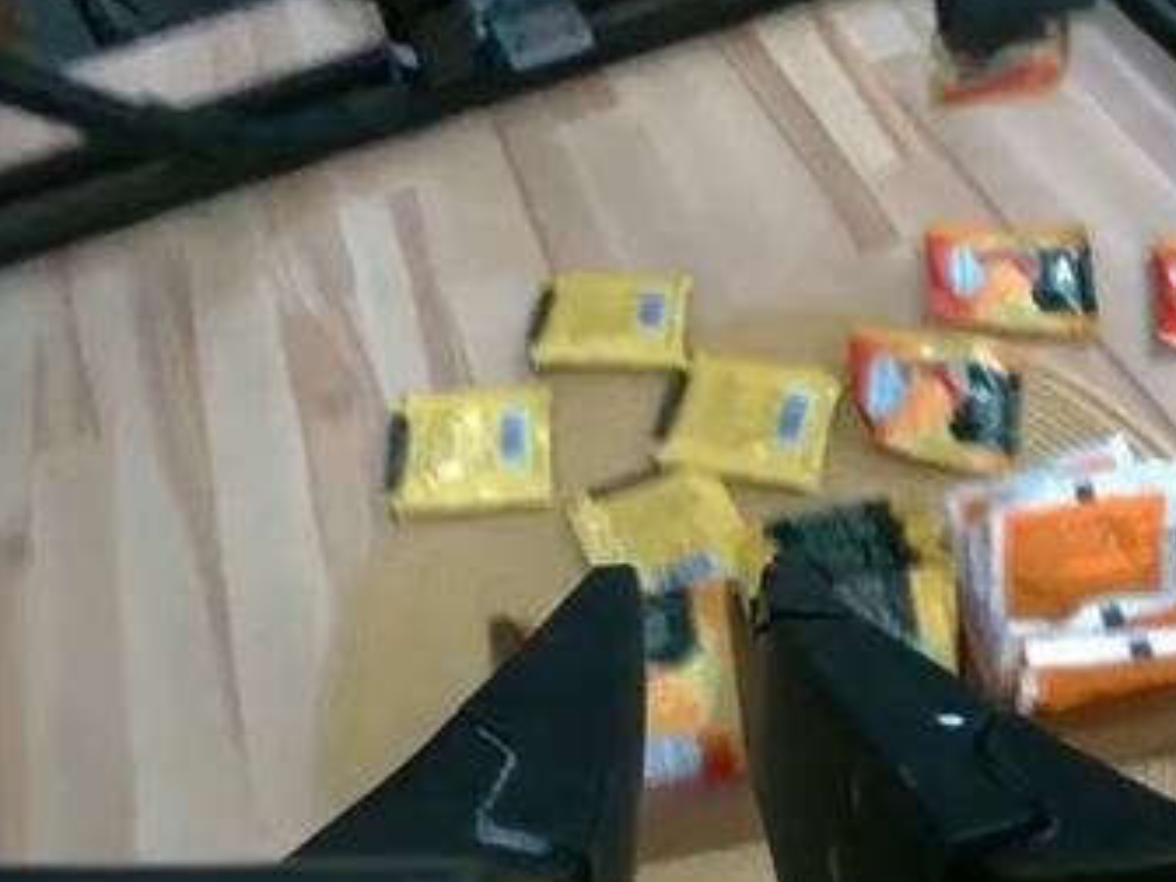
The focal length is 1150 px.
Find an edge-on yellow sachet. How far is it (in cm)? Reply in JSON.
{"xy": [474, 439], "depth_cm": 51.6}
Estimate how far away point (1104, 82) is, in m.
0.600
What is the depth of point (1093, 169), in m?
0.563
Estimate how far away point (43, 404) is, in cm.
58.2
